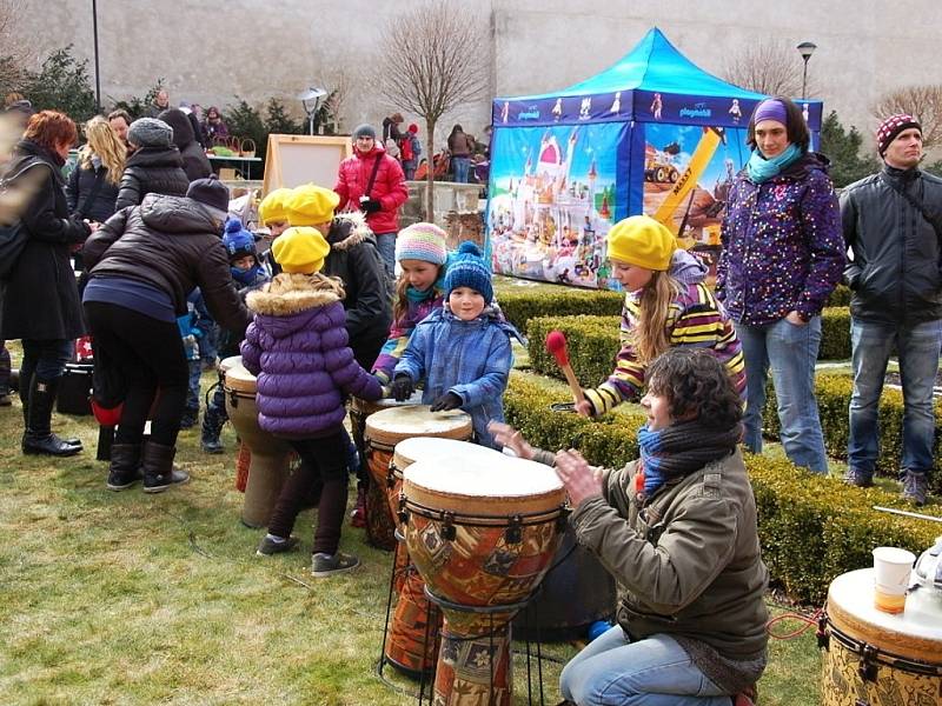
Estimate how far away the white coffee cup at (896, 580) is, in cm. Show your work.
Endpoints: (896, 547), (881, 611)
Real size ~ 17.3 cm
Apparent size = sqrt((896 - 881)**2 + (611 - 547)**2) = 66 px
Focal length ~ 1000 px
Distance = focal length * real size / apparent size = 1000 * 17.3 / 66 = 262.1 cm
